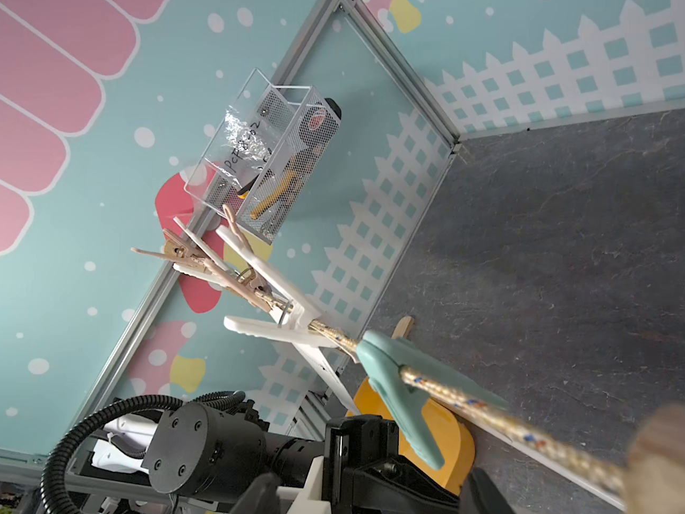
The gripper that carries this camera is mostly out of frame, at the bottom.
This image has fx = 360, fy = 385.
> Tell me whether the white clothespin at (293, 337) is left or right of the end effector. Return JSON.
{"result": "left"}
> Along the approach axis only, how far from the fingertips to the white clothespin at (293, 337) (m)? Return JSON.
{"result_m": 0.088}
